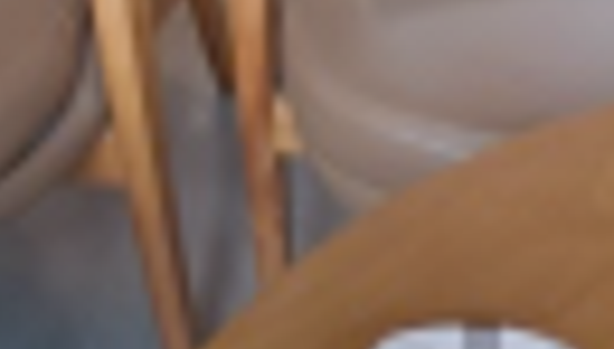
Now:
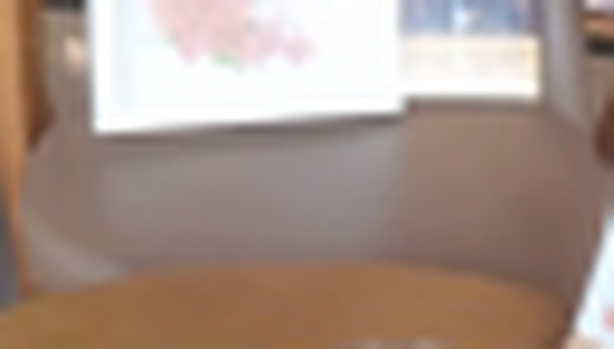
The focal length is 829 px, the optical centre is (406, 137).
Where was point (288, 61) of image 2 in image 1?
out of view
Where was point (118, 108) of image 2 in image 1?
out of view
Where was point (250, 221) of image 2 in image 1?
[593, 61]
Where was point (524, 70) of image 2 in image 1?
out of view
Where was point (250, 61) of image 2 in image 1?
out of view
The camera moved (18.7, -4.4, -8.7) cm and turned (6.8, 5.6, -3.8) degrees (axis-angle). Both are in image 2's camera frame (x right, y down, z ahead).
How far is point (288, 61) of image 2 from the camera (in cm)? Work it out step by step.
Same point in image 1: out of view, so can't triangulate
Depth ≈ 74.6 cm
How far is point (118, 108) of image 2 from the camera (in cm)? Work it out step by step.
Same point in image 1: out of view, so can't triangulate
Depth ≈ 68.7 cm
